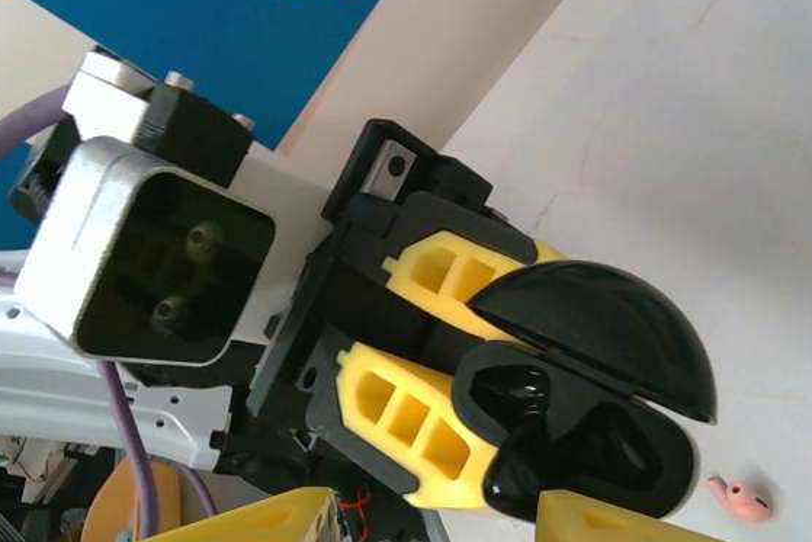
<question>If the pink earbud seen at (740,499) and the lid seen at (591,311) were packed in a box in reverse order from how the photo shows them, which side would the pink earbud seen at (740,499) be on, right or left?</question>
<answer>left</answer>
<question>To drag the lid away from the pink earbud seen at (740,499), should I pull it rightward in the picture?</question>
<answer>no</answer>
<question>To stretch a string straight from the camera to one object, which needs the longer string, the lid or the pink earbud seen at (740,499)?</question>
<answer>the pink earbud</answer>
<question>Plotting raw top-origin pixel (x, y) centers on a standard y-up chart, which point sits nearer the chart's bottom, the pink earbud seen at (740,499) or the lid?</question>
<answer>the lid</answer>
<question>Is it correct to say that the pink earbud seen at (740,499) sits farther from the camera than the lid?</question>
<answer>yes</answer>
